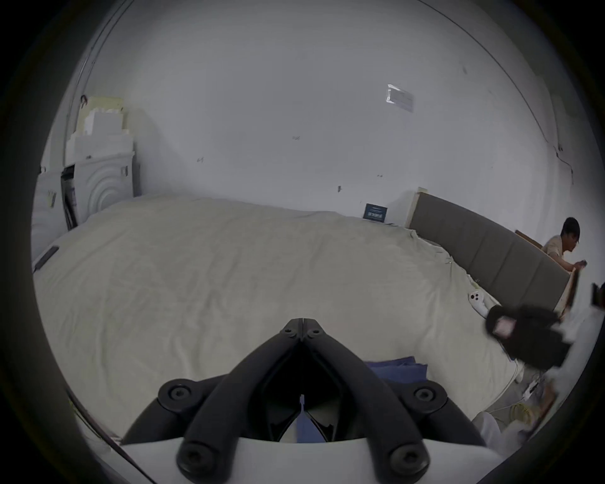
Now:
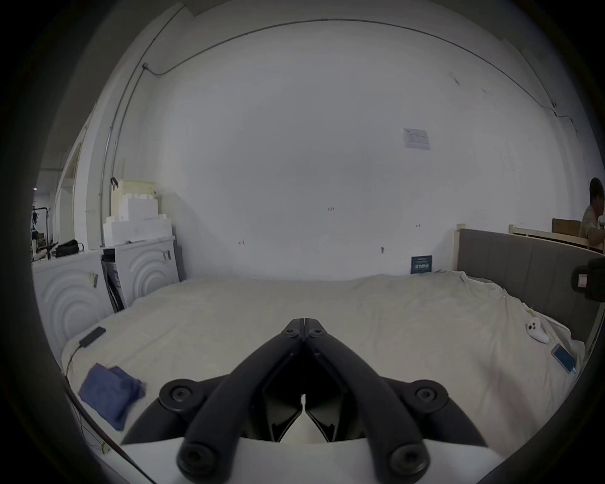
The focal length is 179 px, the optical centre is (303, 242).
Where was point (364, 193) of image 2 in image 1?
[333, 131]
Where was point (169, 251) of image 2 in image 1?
[127, 166]
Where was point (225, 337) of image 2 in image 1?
[167, 241]
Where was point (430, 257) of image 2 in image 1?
[385, 209]
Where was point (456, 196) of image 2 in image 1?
[425, 162]
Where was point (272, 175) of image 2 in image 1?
[245, 96]
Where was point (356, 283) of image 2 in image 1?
[306, 213]
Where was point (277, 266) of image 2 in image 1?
[232, 186]
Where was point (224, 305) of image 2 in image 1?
[173, 216]
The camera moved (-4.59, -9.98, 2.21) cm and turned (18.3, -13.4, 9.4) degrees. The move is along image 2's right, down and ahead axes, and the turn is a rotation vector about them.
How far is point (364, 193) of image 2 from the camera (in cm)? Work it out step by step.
In image 1: (333, 131)
Lens distortion: too large to triangulate
Depth by eye ~ 109.0 cm
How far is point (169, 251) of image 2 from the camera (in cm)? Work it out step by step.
In image 1: (127, 166)
Lens distortion: too large to triangulate
Depth by eye ~ 114.6 cm
